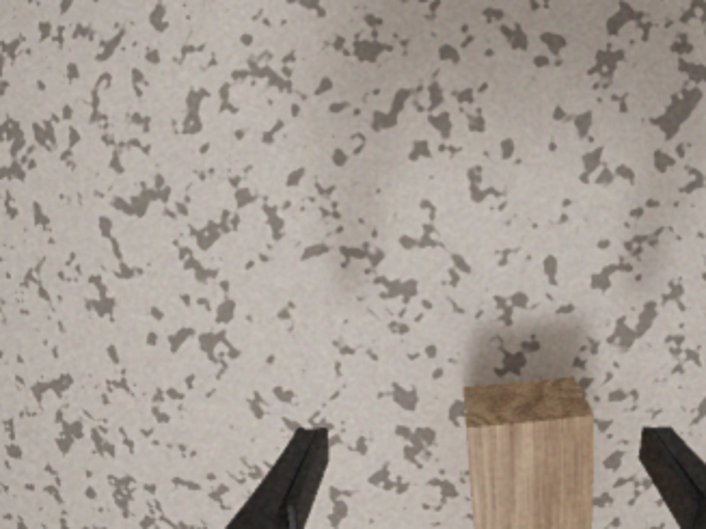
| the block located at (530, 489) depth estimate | 6in |
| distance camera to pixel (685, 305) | 6in |
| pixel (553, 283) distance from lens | 7in |
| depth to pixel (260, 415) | 8in |
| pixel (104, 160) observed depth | 7in |
